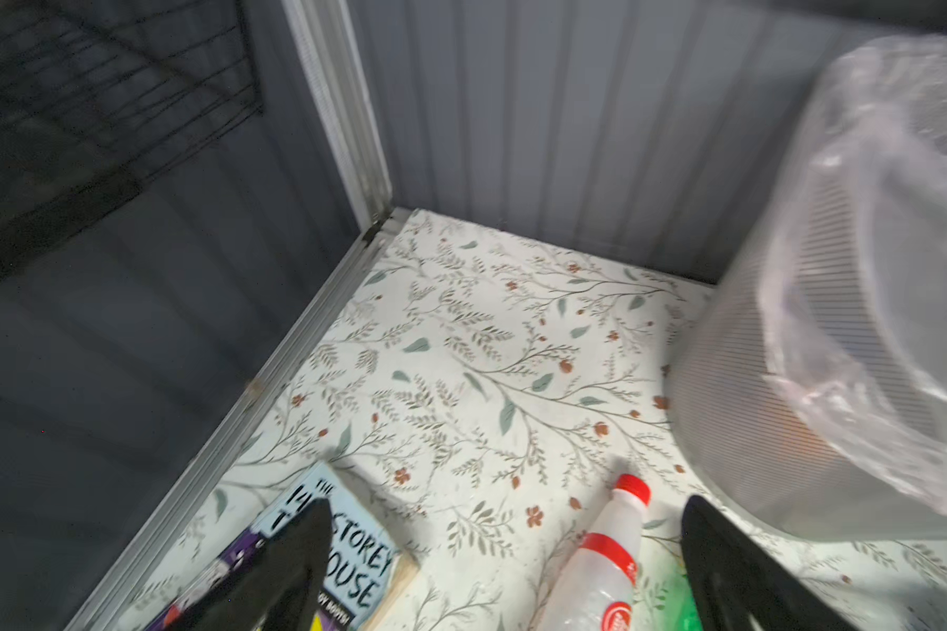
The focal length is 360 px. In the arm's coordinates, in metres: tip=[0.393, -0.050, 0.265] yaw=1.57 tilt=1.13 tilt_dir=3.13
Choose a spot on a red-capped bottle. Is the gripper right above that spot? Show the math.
Red-capped bottle: at (602, 568)
Where the gripper would land: (490, 585)
Gap right in the image ≈ 0.082 m
Gap up in the image ≈ 0.007 m
Image right, in the arm's axes = (cos(yaw), sin(yaw)) = (cos(1.57), sin(1.57)) = (0.001, 1.000)
Image up, in the arm's axes = (-sin(yaw), cos(yaw)) = (-1.000, 0.001)
Move = gap right × image right + gap up × image up = 0.082 × (0.001, 1.000) + 0.007 × (-1.000, 0.001) = (-0.007, 0.082) m
Target = tip + move = (0.393, -0.050) + (-0.007, 0.082) = (0.386, 0.032) m
Distance to move = √((-0.007)² + 0.082²) = 0.082 m
Lined up (within 0.02 m)? 0.082 ≥ 0.02, so no
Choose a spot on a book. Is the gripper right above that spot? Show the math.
Book: at (363, 549)
Where the gripper would land: (490, 585)
Gap right in the image ≈ -0.100 m
Gap up in the image ≈ 0.020 m
Image right, in the arm's axes = (cos(yaw), sin(yaw)) = (cos(1.57), sin(1.57)) = (0.001, 1.000)
Image up, in the arm's axes = (-sin(yaw), cos(yaw)) = (-1.000, 0.001)
Move = gap right × image right + gap up × image up = -0.100 × (0.001, 1.000) + 0.020 × (-1.000, 0.001) = (-0.020, -0.100) m
Target = tip + move = (0.393, -0.050) + (-0.020, -0.100) = (0.373, -0.150) m
Distance to move = √((-0.020)² + (-0.100)²) = 0.102 m
Lined up (within 0.02 m)? 0.102 ≥ 0.02, so no
